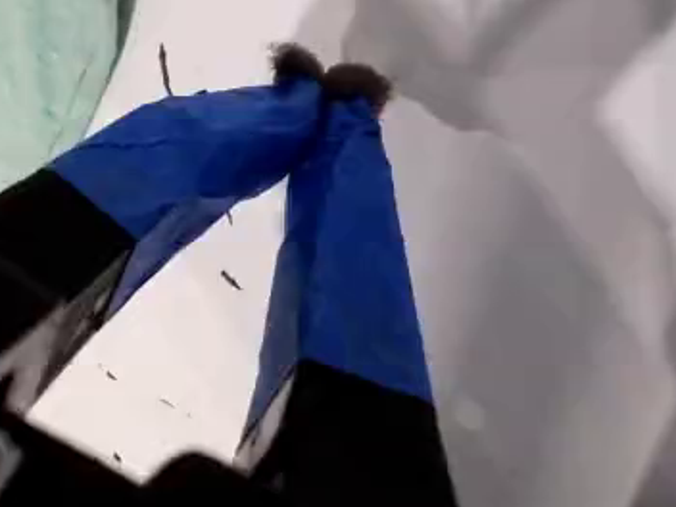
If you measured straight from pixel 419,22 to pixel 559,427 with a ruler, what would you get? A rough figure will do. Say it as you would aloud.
eighty-three millimetres
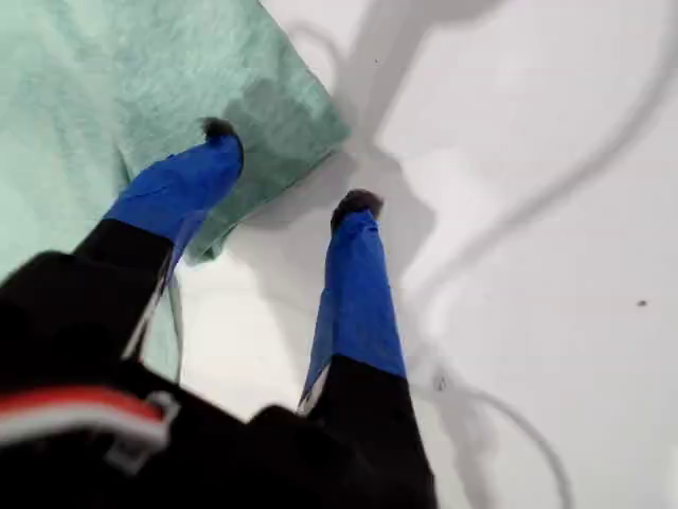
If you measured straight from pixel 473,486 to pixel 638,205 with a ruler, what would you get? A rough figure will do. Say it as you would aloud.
one hundred fifty millimetres
